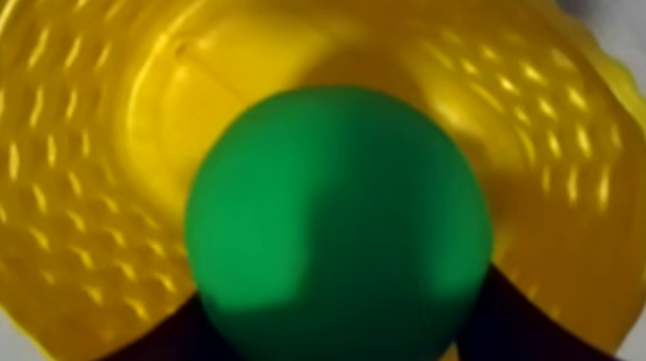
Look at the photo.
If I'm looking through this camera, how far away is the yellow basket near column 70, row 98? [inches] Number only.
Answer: 8.3
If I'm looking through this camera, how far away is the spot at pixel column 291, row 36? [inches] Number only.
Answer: 9.3
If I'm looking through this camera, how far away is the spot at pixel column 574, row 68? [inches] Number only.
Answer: 5.6
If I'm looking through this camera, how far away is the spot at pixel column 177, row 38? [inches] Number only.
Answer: 9.5
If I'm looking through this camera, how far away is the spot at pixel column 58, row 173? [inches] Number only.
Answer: 8.2
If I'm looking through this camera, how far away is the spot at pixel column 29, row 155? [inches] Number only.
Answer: 7.5
